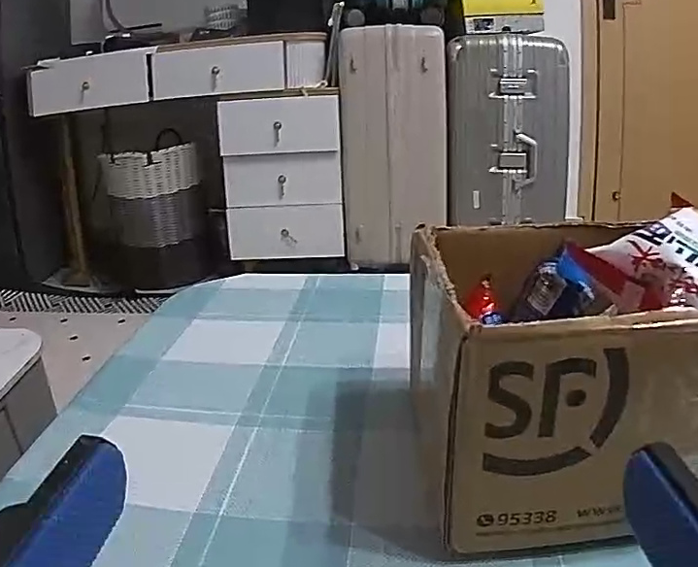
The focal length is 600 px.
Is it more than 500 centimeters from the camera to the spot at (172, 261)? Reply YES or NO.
NO
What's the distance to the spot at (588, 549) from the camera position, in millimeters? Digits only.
260
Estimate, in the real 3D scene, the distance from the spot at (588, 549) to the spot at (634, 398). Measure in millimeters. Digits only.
95
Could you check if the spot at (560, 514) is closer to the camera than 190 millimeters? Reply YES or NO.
NO
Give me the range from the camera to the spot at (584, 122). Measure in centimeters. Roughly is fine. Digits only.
235
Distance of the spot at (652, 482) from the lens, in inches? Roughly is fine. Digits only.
4
